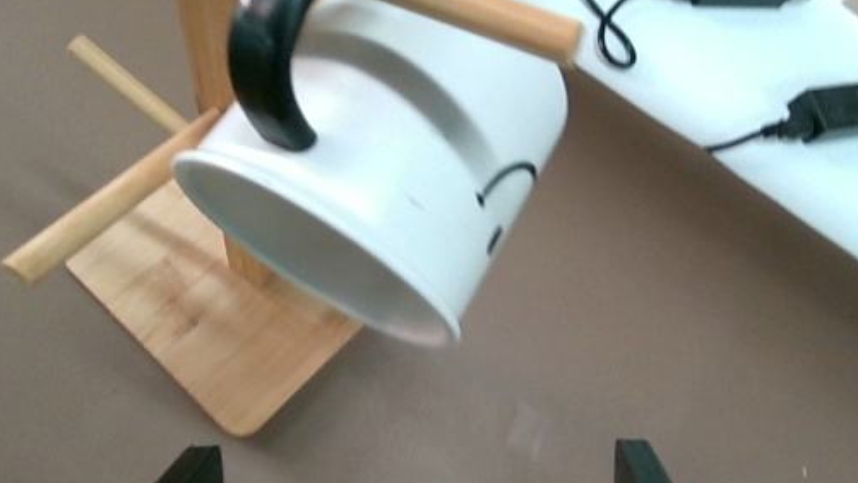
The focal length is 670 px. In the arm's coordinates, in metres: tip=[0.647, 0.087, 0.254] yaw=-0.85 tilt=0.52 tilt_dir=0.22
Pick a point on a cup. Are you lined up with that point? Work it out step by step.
Cup: at (389, 190)
Going straight down, the gripper lands at: (337, 461)
Gap right in the picture ≈ -0.014 m (measured parallel to the ground, though from here the point appears right of the landing spot)
Gap up in the picture ≈ 0.060 m
Picture right, in the arm's axes = (cos(yaw), sin(yaw)) = (cos(-0.85), sin(-0.85)) = (0.660, -0.751)
Picture up, in the arm's axes = (-sin(yaw), cos(yaw)) = (0.751, 0.660)
Move = gap right · picture right + gap up · picture up = -0.014 · (0.660, -0.751) + 0.060 · (0.751, 0.660) = (0.036, 0.050) m
New position = tip + move = (0.647, 0.087) + (0.036, 0.050) = (0.683, 0.137) m
Length of the move = √(0.036² + 0.050²) = 0.062 m
Lined up (within 0.02 m)? 0.062 ≥ 0.02, so no
